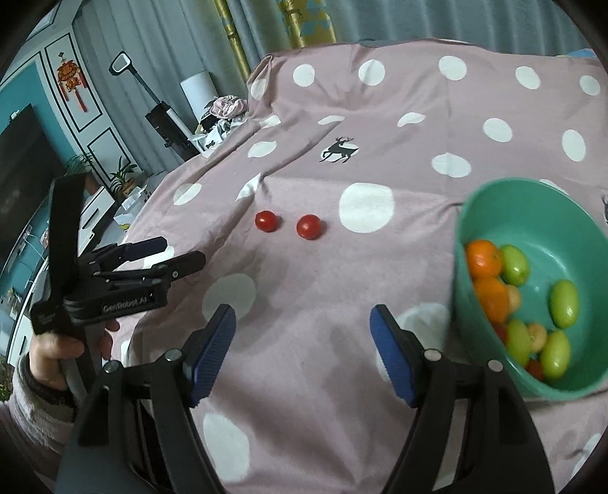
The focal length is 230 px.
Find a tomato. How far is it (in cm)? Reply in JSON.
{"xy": [309, 227], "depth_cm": 26.6}
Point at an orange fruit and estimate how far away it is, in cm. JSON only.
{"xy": [484, 258], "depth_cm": 15.8}
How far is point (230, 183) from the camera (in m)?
0.42
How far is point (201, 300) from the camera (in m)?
0.25
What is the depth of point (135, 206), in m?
0.83
